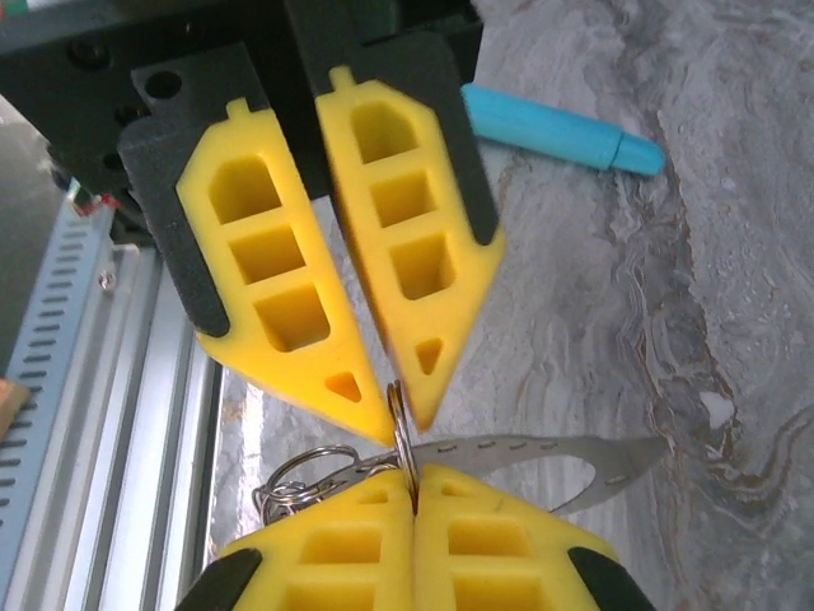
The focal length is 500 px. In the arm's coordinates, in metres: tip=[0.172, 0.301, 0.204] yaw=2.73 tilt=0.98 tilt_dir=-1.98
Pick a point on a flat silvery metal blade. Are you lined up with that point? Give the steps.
Flat silvery metal blade: pixel (560, 458)
Spot straight below the gripper: (415, 562)
Error right in the image ≈ 0.082 m
Error up in the image ≈ 0.050 m
Image right, in the arm's axes = (cos(yaw), sin(yaw)) = (cos(2.73), sin(2.73)) = (-0.916, 0.400)
Image up, in the arm's axes = (-sin(yaw), cos(yaw)) = (-0.400, -0.916)
Move = error right × image right + error up × image up = 0.082 × (-0.916, 0.400) + 0.050 × (-0.400, -0.916) = (-0.095, -0.013) m
Goal = tip + move = (0.172, 0.301) + (-0.095, -0.013) = (0.077, 0.288) m
Length of the move = √((-0.095)² + (-0.013)²) = 0.096 m
Lined up (within 0.02 m)? 0.096 ≥ 0.02, so no
